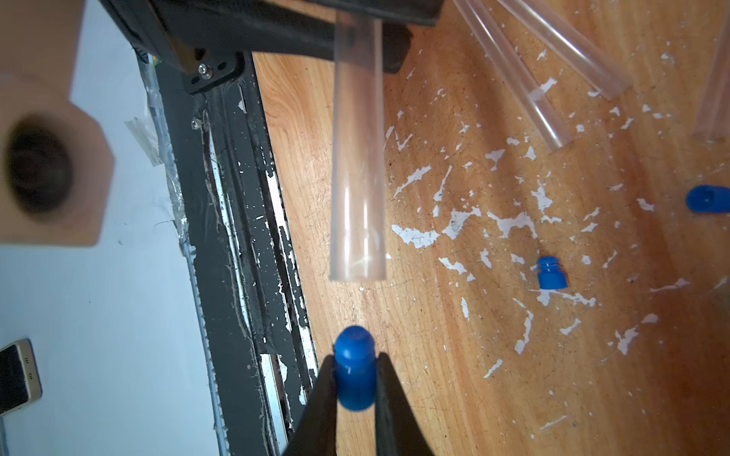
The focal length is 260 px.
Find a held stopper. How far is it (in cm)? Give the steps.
Position in the image: (354, 369)
Edges: (335, 369), (376, 367)
Span in the image = sqrt((376 - 335)^2 + (369 - 367)^2) = 41 px
Physical span ≈ 1.3 cm
Distance from the camera = focal length * physical span / span in the image = 260 * 1.3 / 41 = 8.2 cm
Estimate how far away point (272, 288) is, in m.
0.252
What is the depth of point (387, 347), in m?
0.221
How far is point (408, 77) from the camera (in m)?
0.216
